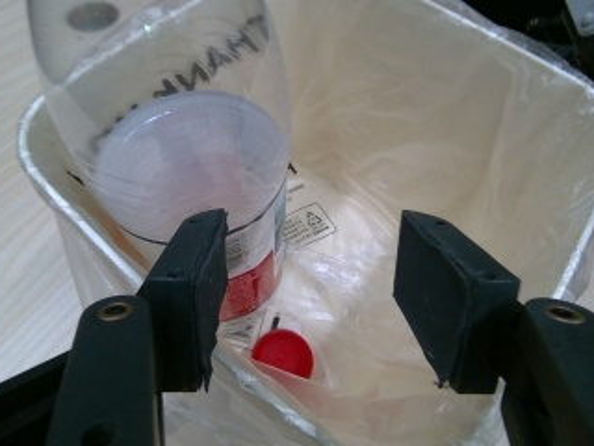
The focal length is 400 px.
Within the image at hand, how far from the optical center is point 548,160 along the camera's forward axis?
163 mm

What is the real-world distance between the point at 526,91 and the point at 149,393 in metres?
0.174

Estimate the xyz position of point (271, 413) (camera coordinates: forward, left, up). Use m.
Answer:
(0.089, 0.006, -0.042)

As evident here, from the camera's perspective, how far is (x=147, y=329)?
6.2 cm

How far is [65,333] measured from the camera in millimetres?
226

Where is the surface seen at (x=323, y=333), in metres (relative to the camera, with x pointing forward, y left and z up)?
(0.235, -0.015, -0.064)

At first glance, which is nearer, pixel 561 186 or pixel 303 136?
pixel 561 186

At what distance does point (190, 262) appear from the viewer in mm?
76

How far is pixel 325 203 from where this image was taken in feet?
0.905

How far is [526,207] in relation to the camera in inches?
6.71

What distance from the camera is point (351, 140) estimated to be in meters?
0.243

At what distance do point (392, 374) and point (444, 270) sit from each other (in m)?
0.166

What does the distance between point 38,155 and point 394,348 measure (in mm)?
201

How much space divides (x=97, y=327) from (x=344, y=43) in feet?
0.596

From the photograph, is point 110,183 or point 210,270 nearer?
point 210,270

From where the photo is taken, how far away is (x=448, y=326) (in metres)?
0.082

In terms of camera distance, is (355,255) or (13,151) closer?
(355,255)

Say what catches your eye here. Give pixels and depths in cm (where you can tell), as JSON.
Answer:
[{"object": "red cap", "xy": [283, 355], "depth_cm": 21.6}, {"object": "clear plastic bottle", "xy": [173, 158]}]
